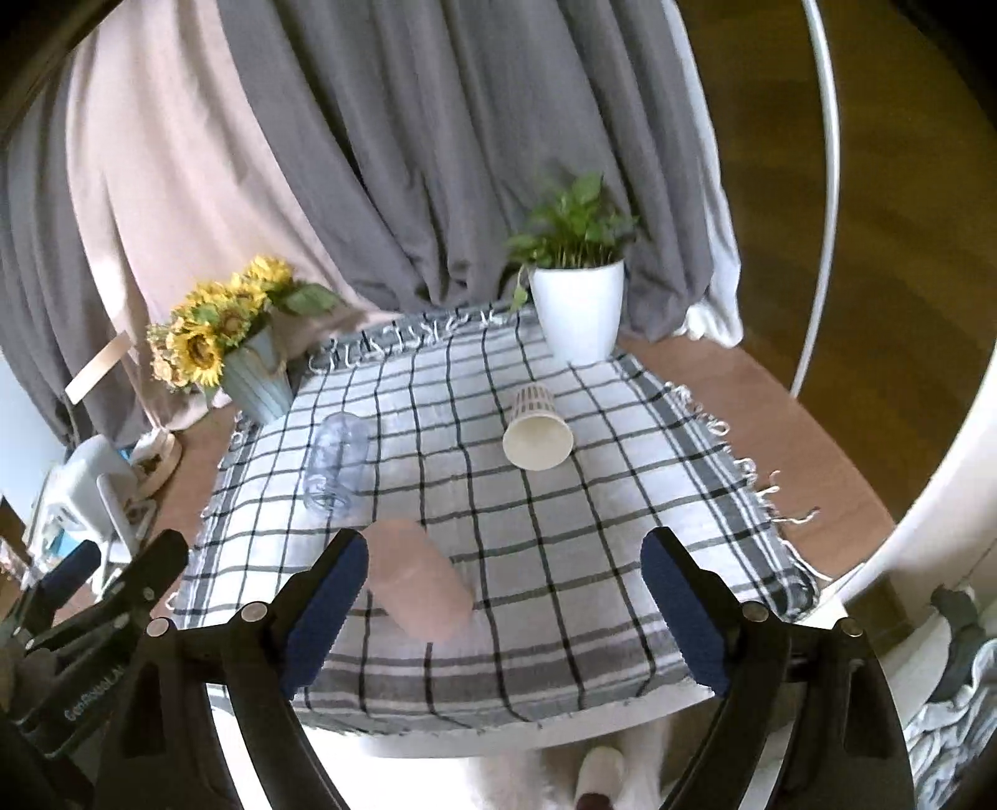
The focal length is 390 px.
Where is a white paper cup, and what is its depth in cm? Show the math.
Position in the image: (538, 440)
Edges: (515, 397), (551, 468)
Span in the image = √((551 - 515)² + (468 - 397)²) = 80 px
True span ≈ 8.8 cm
Distance = focal length × true span / span in the image = 390 × 8.8 / 80 = 42.9 cm
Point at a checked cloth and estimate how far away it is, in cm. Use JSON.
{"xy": [566, 631], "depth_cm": 28.4}
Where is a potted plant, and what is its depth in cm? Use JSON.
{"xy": [569, 248], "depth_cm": 48.5}
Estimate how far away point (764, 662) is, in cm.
5.1
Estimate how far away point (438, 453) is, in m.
0.47
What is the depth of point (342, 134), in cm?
44.5
